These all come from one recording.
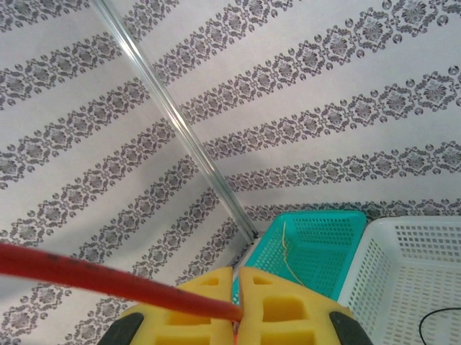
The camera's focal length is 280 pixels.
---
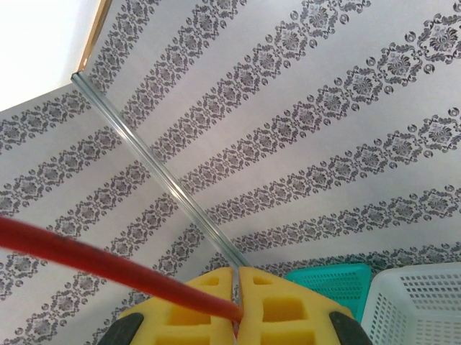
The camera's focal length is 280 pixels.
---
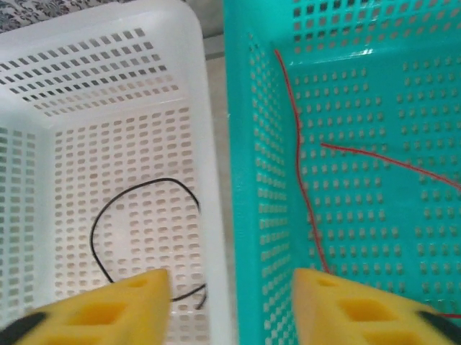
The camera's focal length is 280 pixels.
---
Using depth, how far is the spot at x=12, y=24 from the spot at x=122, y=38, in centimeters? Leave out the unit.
16.1
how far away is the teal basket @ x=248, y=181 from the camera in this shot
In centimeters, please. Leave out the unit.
17.5
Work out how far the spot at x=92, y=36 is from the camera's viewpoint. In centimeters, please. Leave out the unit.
22.8
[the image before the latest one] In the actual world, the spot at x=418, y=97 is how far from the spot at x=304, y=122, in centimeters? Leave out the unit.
19.8
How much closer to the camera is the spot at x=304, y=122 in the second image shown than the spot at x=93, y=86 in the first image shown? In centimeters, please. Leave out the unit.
14.8
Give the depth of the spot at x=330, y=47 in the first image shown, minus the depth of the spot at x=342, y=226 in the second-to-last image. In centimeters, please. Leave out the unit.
-15.9
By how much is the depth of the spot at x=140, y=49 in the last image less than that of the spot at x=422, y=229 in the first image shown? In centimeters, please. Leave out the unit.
31.4
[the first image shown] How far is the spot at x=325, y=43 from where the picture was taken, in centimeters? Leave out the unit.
52.3
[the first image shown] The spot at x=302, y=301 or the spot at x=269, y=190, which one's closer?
spot at x=302, y=301
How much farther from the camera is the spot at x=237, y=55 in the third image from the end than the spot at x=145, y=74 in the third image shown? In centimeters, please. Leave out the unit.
36.7
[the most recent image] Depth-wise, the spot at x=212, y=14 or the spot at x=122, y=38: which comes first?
spot at x=122, y=38
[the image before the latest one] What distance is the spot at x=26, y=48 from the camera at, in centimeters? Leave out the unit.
76.8
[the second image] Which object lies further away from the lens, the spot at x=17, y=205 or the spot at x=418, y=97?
spot at x=17, y=205
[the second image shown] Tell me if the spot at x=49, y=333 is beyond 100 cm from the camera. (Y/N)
N
